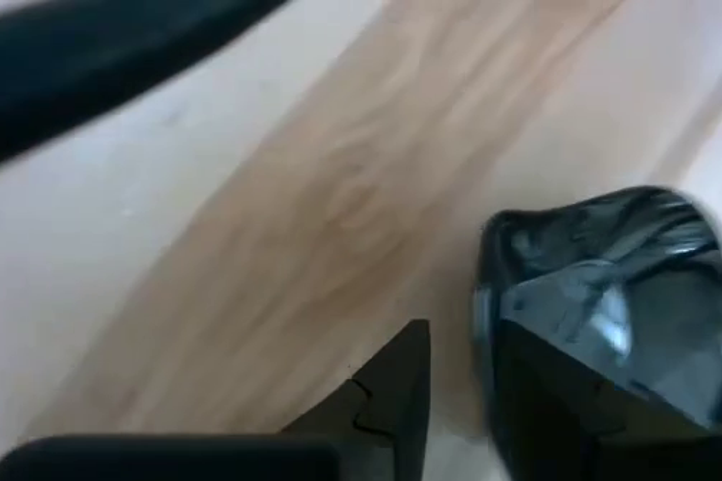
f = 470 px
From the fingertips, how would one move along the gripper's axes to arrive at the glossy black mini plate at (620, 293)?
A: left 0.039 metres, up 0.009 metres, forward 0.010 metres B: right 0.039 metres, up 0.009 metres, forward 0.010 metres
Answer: B: right 0.039 metres, up 0.009 metres, forward 0.010 metres
